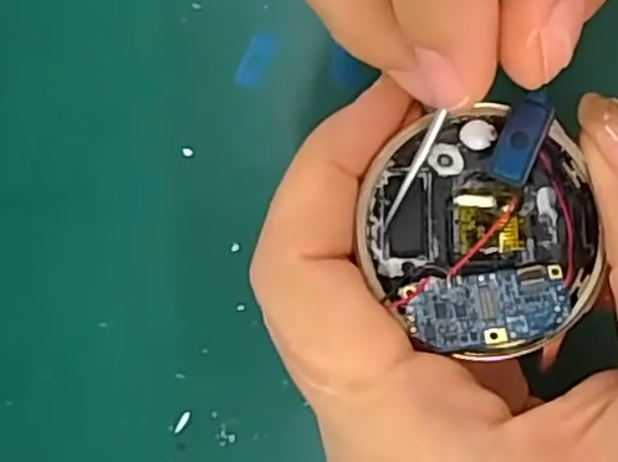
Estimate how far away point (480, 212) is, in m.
0.13
